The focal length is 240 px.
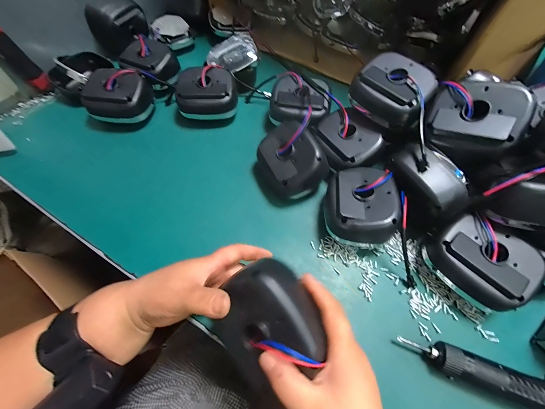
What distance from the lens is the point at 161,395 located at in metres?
0.40

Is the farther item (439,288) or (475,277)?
(439,288)

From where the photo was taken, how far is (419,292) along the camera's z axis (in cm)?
33.6

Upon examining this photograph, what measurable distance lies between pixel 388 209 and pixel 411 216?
0.10m

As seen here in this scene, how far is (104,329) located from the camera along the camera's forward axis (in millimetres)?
234

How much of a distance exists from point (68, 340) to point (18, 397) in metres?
0.06

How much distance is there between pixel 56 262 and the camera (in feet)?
2.59

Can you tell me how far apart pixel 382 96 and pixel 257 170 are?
22.4cm

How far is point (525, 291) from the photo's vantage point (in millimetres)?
277

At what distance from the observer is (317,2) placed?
587 mm

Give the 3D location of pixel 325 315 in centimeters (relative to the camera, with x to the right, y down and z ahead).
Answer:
(5.0, 10.3, 22.6)

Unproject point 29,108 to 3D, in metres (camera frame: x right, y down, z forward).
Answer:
(-0.528, -0.209, 0.529)

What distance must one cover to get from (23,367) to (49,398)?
43 mm

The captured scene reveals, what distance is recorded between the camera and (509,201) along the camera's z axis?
0.975 feet

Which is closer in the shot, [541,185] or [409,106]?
[541,185]

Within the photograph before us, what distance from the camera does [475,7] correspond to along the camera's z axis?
444 millimetres

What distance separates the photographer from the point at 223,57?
20.56 inches

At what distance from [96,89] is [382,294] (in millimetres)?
595

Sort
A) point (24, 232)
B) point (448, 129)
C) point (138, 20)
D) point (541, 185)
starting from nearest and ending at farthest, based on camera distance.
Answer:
point (541, 185), point (448, 129), point (138, 20), point (24, 232)

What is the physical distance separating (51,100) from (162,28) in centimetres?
30.1

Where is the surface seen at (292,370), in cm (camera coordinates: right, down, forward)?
(1.6, 13.5, 19.7)

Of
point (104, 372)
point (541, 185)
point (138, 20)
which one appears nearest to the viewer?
point (104, 372)

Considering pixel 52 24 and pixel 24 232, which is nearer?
pixel 52 24
